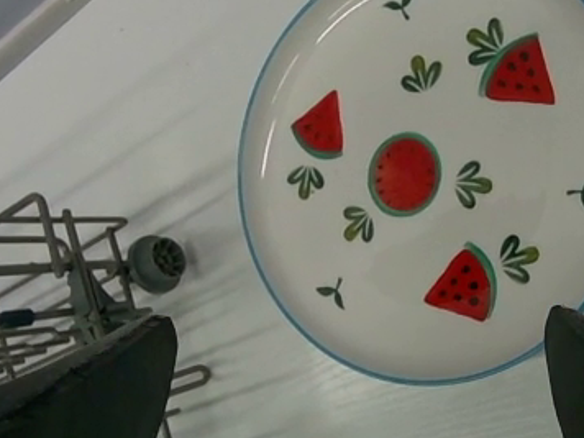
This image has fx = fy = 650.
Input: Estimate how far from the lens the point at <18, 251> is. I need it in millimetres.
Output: About 520 millimetres.
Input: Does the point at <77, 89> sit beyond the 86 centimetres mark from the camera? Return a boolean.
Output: False
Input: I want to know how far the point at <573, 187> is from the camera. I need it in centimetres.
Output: About 26.2 centimetres.
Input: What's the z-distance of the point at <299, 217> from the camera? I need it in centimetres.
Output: About 34.7 centimetres.
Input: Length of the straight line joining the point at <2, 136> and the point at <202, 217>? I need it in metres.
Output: About 0.221 metres.
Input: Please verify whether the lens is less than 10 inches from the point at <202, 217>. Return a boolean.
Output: False
